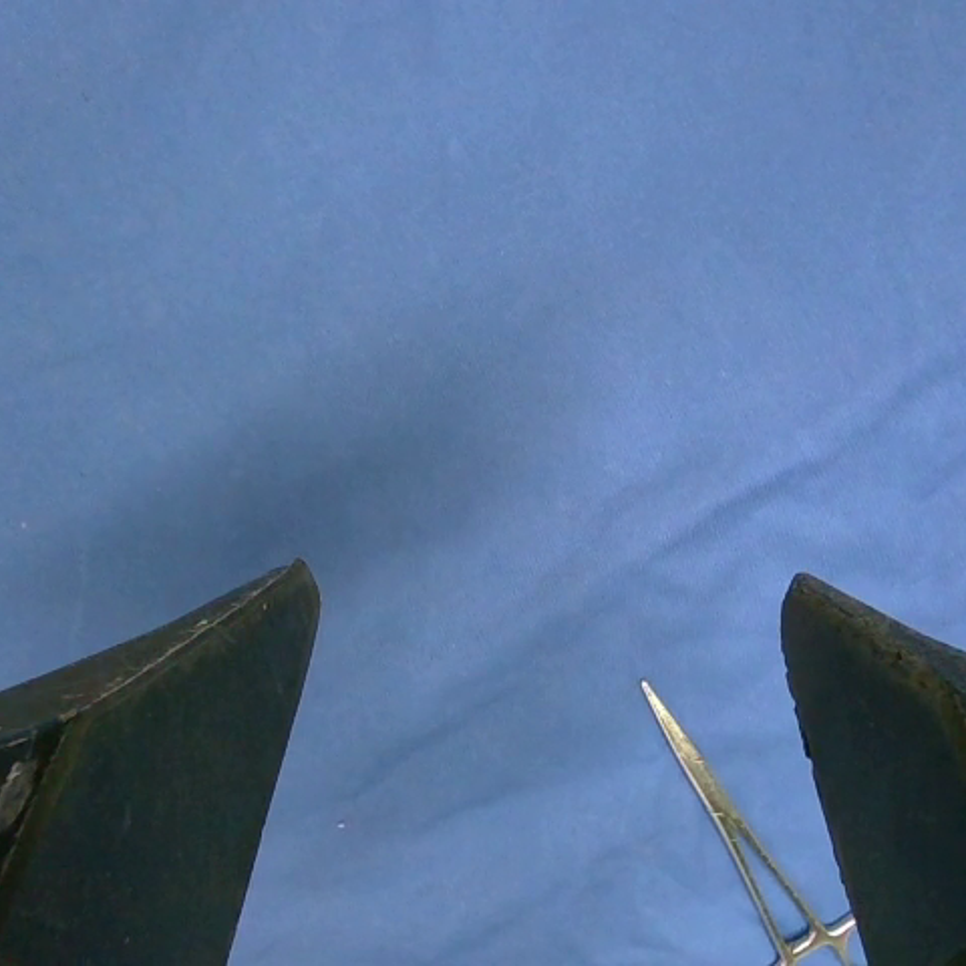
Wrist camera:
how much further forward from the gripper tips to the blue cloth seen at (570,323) In the pointing direction, the distance still to close between the jaws and the blue cloth seen at (570,323) is 10.4 centimeters.
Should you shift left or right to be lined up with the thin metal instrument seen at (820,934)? The lateral correction needed for the thin metal instrument seen at (820,934) is to the right.
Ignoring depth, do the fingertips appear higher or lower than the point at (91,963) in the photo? The fingertips are higher in the photo.
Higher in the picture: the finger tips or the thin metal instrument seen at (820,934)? In the picture, the finger tips appear higher than the thin metal instrument seen at (820,934).
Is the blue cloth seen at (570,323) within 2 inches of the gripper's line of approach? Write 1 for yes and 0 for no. 1
